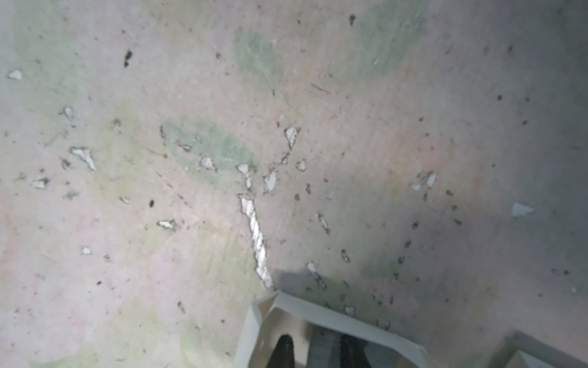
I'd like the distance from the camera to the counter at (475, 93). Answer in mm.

85 millimetres.

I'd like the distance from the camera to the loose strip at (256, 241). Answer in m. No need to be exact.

0.10 metres.

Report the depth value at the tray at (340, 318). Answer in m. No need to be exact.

0.10 metres.

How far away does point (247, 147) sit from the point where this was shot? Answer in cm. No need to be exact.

10 centimetres.

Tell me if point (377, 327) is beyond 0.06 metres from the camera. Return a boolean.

True

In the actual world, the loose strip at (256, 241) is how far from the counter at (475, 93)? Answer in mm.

84 millimetres.

